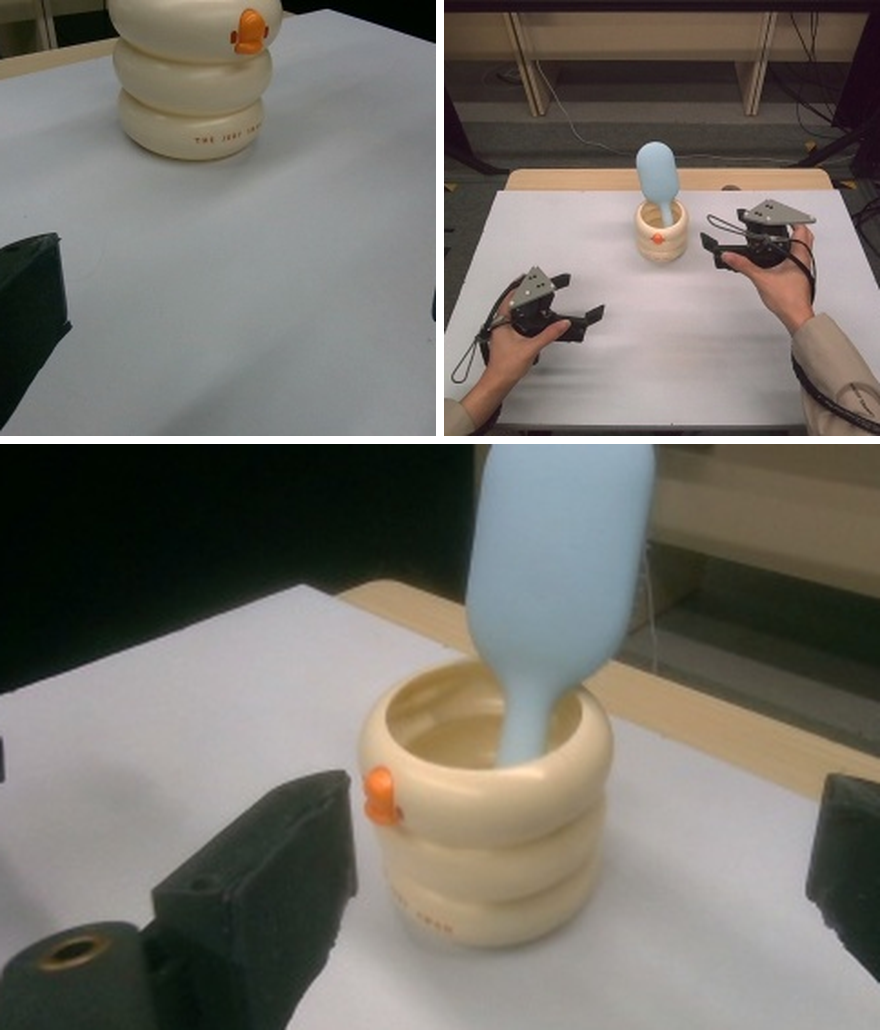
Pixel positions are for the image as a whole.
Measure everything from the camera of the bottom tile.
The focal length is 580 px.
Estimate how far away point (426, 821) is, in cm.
20.6
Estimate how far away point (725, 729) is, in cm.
43.4
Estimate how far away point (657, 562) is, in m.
1.87
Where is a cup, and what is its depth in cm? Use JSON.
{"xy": [490, 830], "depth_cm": 20.7}
